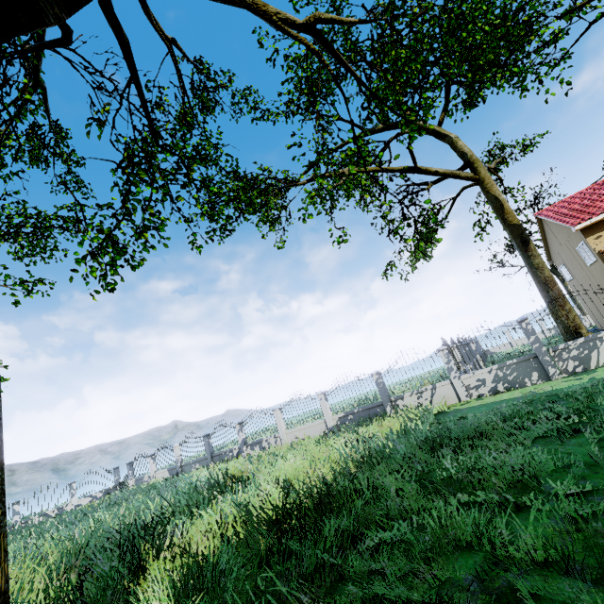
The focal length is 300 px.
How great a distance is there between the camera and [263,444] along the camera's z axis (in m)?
17.7

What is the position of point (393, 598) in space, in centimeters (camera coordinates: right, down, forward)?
(83, 269, 274)

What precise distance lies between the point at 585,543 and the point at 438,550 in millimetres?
1331

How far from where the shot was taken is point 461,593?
2674mm

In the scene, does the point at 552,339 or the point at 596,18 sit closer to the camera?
the point at 596,18

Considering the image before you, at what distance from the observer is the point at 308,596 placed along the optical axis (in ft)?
9.30

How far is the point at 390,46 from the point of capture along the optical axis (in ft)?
34.1

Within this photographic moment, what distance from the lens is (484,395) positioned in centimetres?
1209

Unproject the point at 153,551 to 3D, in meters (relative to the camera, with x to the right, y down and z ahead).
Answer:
(-3.04, 5.11, 6.18)

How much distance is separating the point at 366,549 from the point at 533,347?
428 inches

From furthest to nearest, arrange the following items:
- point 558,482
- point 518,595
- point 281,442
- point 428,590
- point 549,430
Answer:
1. point 281,442
2. point 549,430
3. point 558,482
4. point 428,590
5. point 518,595

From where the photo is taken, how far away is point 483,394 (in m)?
12.1

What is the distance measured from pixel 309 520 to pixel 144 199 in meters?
9.56

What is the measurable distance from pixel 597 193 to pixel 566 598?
89.2ft

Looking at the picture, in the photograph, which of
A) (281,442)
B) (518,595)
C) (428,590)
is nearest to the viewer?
(518,595)

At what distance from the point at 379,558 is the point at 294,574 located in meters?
1.26

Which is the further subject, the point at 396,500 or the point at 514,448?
the point at 514,448

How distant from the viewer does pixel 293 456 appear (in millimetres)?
9352

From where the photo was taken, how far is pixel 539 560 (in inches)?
107

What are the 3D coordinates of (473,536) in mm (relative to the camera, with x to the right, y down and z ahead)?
(1844, 2525, 3252)

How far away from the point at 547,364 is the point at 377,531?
1045 cm

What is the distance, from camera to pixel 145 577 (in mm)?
5391

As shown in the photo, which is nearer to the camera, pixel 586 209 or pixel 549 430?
pixel 549 430
